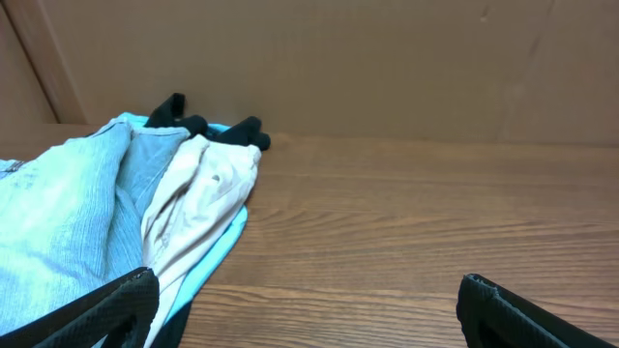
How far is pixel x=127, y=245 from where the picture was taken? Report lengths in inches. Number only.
10.4

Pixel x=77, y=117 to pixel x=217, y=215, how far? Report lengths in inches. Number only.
19.3

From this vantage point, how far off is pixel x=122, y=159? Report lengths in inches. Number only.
14.9

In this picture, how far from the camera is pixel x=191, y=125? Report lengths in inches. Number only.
21.4

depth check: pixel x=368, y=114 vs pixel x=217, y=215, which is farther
pixel x=368, y=114

